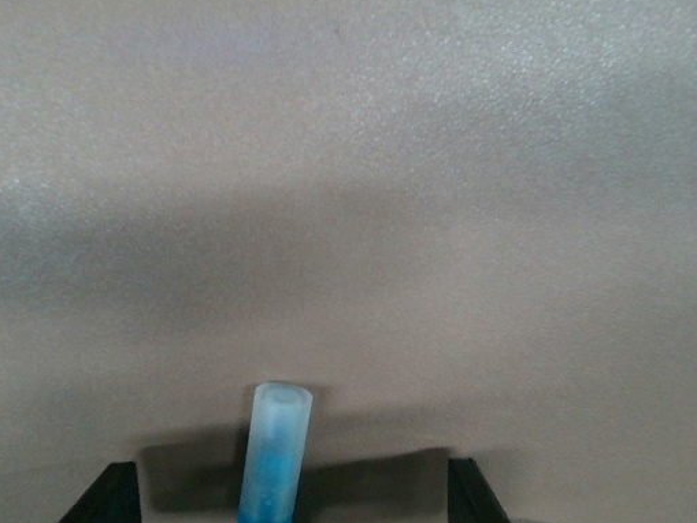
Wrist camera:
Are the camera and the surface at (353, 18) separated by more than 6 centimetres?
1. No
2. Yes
2. Yes
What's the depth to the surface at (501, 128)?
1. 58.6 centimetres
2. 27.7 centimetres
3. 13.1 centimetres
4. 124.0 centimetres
3. 13.1 centimetres
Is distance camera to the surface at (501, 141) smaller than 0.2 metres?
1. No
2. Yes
2. Yes
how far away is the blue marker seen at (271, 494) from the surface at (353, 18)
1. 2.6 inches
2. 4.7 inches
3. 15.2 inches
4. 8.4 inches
2. 4.7 inches
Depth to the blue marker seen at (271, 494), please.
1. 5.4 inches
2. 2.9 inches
1. 5.4 inches
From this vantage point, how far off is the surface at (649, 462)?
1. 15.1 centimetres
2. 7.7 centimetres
1. 15.1 centimetres
